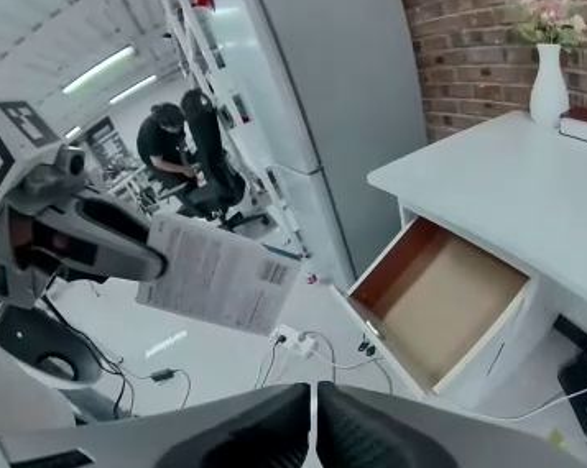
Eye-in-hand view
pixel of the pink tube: No pink tube in this image
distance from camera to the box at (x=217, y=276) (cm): 21.8
